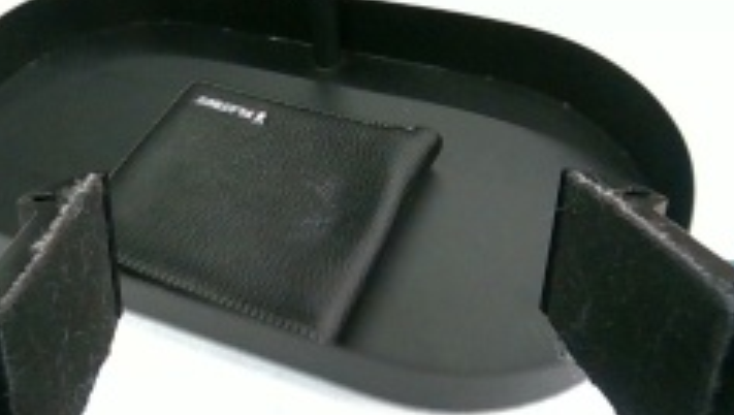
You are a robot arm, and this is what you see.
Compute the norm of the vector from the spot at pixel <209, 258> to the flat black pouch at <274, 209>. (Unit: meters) My estimate is 0.031 m.
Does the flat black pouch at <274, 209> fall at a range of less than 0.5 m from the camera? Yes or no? yes
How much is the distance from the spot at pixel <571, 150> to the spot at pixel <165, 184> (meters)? Approximately 0.154 m.
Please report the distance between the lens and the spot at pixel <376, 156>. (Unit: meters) It's 0.254 m away.
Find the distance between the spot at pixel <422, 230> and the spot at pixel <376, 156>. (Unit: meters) Around 0.033 m, point to point.
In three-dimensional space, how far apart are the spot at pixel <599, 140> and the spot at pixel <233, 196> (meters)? Around 0.140 m.
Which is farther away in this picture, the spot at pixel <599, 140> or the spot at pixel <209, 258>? The spot at pixel <599, 140>, it's more distant.
